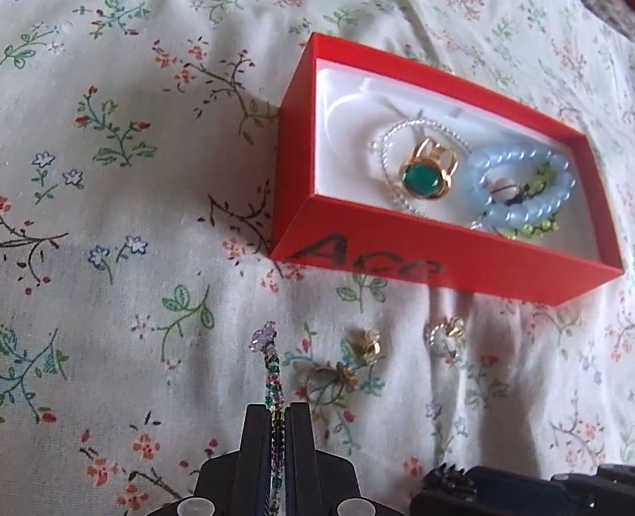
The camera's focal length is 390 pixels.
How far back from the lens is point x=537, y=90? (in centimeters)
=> The camera is 35.2 cm from point x=537, y=90.
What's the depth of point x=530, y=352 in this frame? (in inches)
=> 9.2 in from the camera.
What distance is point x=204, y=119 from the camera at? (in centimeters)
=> Point x=204, y=119 sits about 21.5 cm away.
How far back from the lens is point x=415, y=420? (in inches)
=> Estimated at 7.9 in.
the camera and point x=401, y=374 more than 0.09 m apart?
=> Yes
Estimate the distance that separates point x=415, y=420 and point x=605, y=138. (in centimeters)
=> Just about 35.0 cm.
